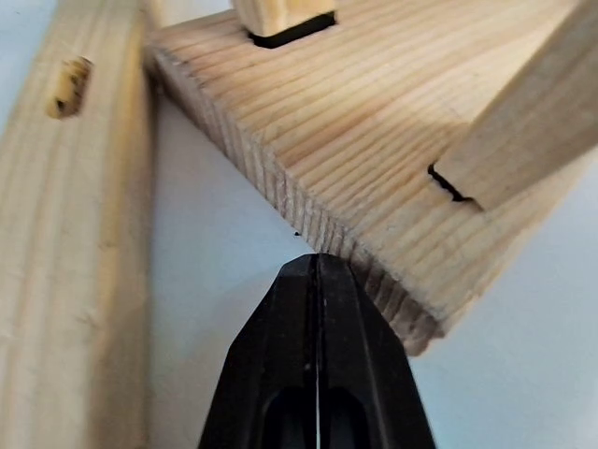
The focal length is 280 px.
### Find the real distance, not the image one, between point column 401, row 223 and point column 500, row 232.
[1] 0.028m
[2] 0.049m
[1] 0.028m

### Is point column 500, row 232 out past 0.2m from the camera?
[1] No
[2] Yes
[1] No

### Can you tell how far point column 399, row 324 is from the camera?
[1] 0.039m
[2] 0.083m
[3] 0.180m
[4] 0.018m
[2] 0.083m

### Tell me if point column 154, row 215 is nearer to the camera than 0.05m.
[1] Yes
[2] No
[2] No

